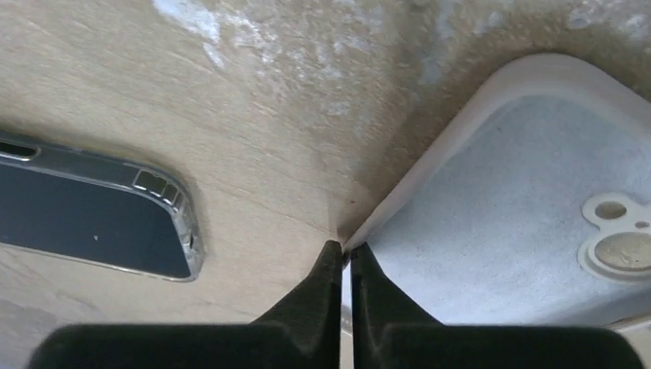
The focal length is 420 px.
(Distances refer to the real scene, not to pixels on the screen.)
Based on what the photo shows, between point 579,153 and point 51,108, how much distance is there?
0.472ft

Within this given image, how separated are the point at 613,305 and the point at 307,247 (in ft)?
0.403

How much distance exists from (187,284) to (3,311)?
0.728 ft

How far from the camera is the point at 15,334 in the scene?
415mm

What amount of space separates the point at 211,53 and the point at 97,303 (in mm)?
242

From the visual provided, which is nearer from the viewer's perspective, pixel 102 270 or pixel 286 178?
pixel 286 178

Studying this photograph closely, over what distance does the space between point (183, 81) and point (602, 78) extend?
9.5 cm

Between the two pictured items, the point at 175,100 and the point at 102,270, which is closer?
the point at 175,100

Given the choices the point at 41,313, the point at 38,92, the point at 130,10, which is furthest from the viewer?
the point at 41,313

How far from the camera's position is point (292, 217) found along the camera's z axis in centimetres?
15.1

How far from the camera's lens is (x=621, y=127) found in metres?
0.090

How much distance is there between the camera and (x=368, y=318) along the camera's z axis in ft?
0.264

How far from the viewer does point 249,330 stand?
0.035 meters

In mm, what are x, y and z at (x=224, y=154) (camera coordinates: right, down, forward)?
(-30, -9, 129)

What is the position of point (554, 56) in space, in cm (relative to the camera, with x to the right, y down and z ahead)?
(4.5, -2.5, 8.2)

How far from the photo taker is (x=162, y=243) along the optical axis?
0.162m

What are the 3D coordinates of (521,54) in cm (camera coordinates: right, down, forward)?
(4.0, -2.6, 8.4)

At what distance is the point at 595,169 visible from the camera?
10.2 centimetres

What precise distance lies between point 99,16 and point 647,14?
0.111 meters

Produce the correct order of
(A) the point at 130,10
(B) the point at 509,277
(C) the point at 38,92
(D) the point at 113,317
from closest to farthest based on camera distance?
(A) the point at 130,10, (C) the point at 38,92, (B) the point at 509,277, (D) the point at 113,317

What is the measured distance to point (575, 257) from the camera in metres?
0.135

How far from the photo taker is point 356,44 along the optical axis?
90 mm

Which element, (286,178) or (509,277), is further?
(509,277)
